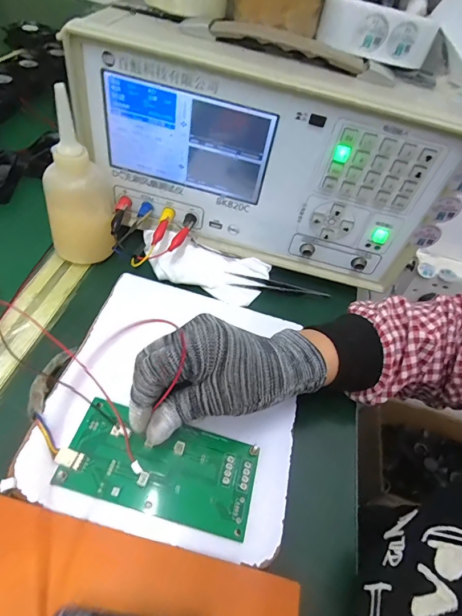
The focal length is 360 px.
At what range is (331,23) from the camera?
0.330 meters

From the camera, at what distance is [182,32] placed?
31.8 centimetres

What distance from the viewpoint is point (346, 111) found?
0.966ft

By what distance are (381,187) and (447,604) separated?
30.4 cm

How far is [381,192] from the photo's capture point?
33.9 cm

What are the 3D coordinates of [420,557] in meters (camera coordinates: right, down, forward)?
(0.107, 0.142, 0.207)

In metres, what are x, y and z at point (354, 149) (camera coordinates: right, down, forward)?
(0.107, -0.138, 0.316)

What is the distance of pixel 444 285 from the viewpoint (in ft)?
1.859

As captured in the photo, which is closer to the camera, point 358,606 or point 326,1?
point 358,606

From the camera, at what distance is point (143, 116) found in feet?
1.100

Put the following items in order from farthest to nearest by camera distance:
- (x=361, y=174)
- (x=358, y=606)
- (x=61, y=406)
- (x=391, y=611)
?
(x=361, y=174) → (x=61, y=406) → (x=358, y=606) → (x=391, y=611)

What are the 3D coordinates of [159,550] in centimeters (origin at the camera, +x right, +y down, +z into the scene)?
(-4.6, 15.5, 23.2)

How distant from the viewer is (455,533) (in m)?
0.207

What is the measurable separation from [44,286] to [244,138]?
244 mm

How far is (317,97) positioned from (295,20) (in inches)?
3.70

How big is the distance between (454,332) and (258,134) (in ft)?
0.809

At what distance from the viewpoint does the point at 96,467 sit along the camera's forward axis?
255 mm

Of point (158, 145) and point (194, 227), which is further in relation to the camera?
point (194, 227)

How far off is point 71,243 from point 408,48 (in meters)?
0.364

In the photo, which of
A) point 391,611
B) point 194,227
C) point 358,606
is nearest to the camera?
point 391,611

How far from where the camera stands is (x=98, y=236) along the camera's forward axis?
14.38 inches

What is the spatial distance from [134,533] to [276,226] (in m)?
0.353
